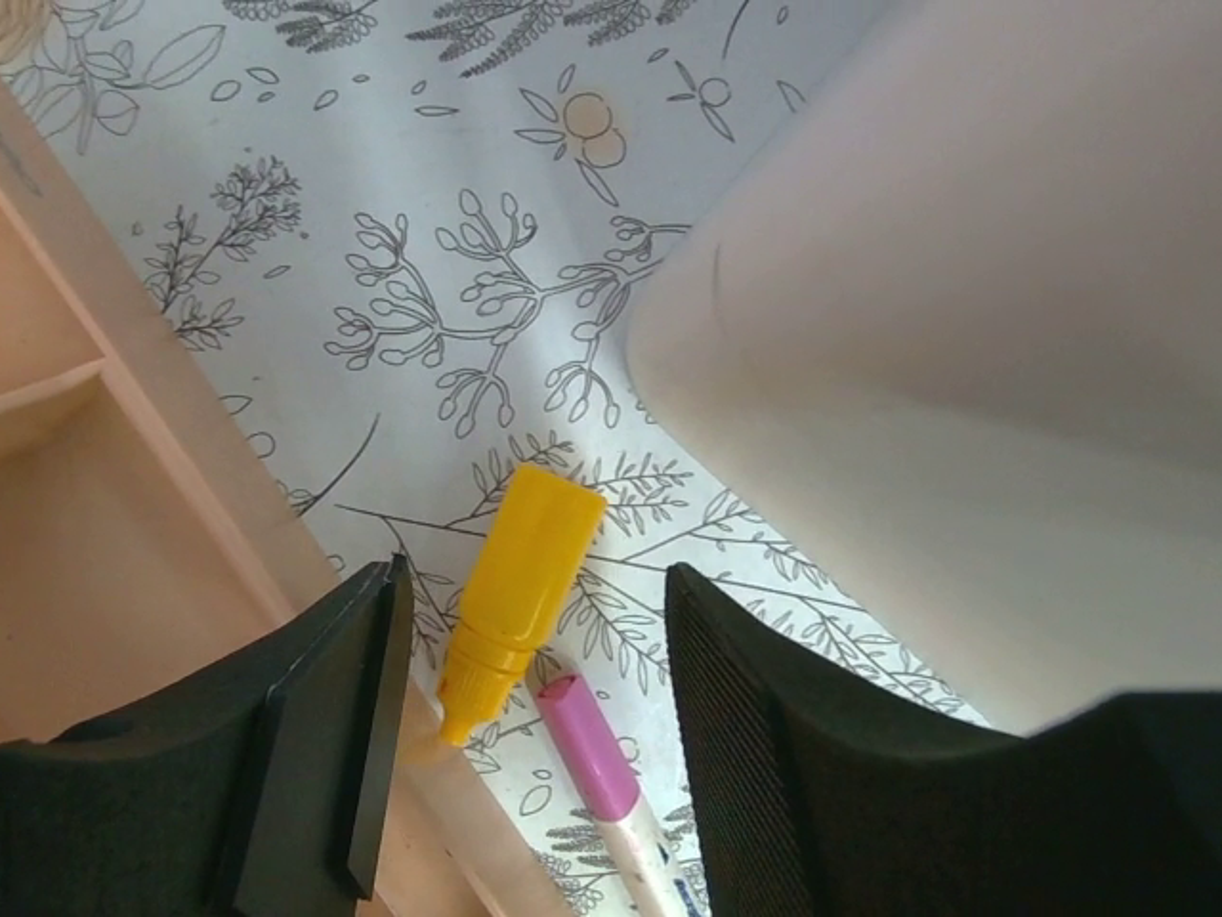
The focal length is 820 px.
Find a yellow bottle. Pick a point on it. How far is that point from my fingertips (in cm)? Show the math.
Where the fingertips would meet: pixel (532, 571), depth ≈ 14.9 cm
Yellow bottle: pixel (548, 516), depth ≈ 16.7 cm
Forward = object depth - fingertip depth = 16.7 - 14.9 = 1.8 cm
Right of the fingertips ≈ 0.3 cm
Down from the fingertips ≈ -0.9 cm
Total distance = sqrt(forward^2 + right^2 + down^2) = sqrt(1.8^2 + 0.3^2 + (-0.9)^2) = 2.0 cm
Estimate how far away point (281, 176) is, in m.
0.177
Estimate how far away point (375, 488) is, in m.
0.181
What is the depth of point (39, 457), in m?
0.159
